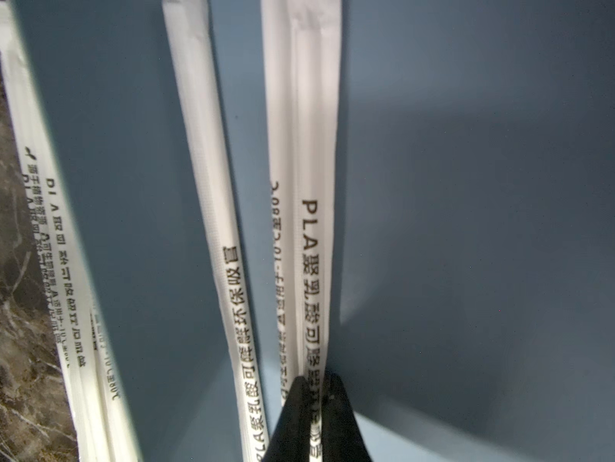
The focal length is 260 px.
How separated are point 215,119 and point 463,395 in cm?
10.7

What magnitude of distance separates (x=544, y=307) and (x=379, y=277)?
4.2 centimetres

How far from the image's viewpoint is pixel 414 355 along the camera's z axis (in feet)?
0.261

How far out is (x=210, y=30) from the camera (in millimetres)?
70

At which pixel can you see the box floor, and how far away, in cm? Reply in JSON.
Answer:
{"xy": [507, 201], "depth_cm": 6.3}

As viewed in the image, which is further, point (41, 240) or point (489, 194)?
point (41, 240)

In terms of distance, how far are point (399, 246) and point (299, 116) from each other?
0.044 m

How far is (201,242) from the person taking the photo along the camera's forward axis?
3.28 inches

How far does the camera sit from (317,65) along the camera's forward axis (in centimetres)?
6.6

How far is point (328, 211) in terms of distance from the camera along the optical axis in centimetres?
7.6

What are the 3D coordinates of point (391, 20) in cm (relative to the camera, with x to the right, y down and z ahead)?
(2.0, -4.6, 6.1)

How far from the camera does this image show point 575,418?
68mm

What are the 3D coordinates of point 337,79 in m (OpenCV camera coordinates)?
(0.008, -0.036, 0.067)

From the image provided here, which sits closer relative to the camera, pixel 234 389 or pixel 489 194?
pixel 489 194

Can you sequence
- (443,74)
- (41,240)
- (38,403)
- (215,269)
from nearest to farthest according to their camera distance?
(443,74), (215,269), (41,240), (38,403)

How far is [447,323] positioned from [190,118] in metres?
0.093

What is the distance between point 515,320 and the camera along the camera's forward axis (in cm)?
6.9

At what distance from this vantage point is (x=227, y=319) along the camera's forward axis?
0.092 m
